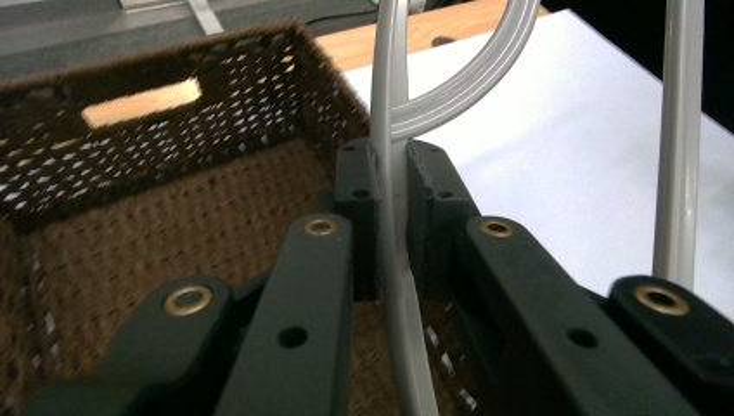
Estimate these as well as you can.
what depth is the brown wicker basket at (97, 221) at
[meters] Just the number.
0.309
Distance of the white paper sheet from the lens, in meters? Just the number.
0.455
